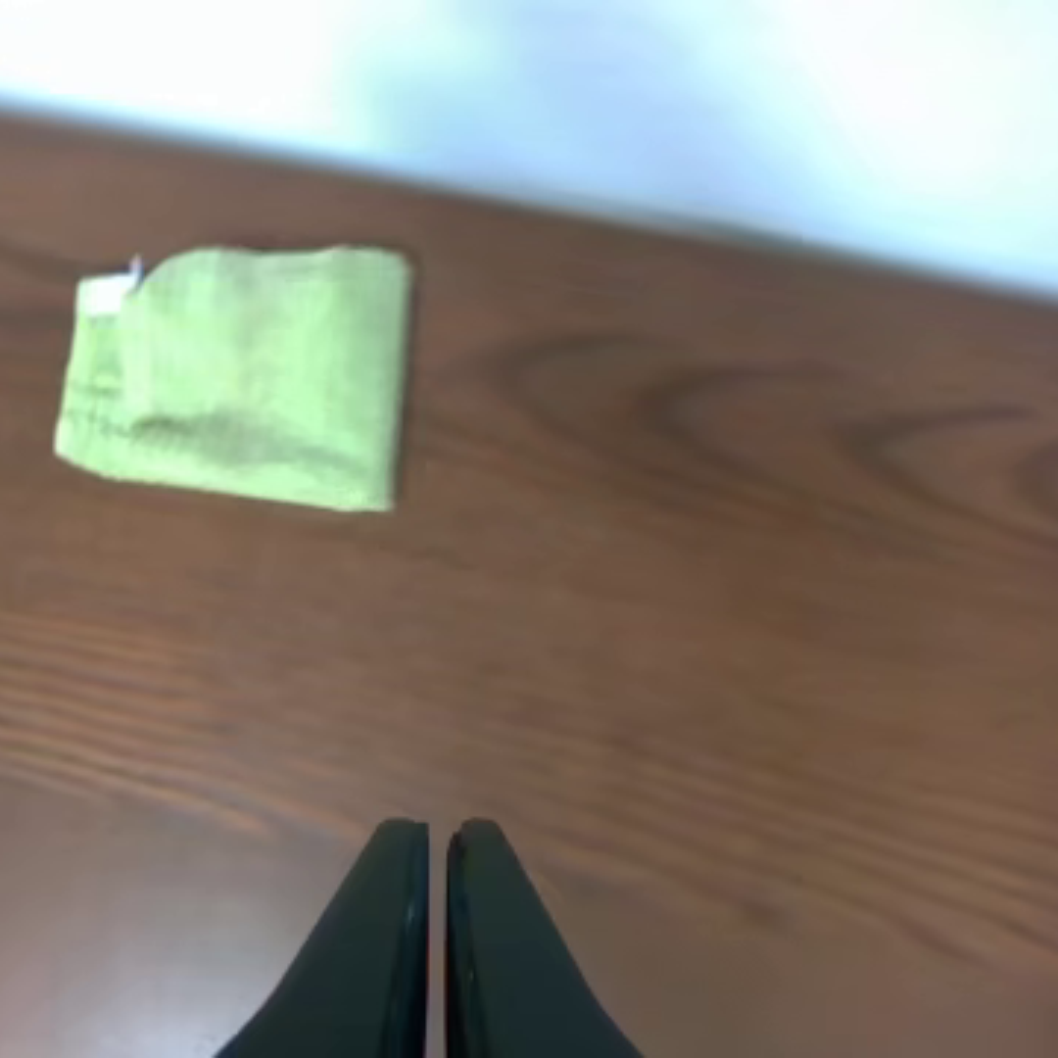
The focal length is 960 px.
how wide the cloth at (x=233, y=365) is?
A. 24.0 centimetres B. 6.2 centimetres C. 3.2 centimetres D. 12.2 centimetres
D
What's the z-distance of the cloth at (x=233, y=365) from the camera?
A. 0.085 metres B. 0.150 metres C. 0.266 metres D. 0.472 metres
D
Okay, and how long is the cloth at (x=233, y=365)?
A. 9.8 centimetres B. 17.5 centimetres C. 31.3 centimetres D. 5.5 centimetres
B
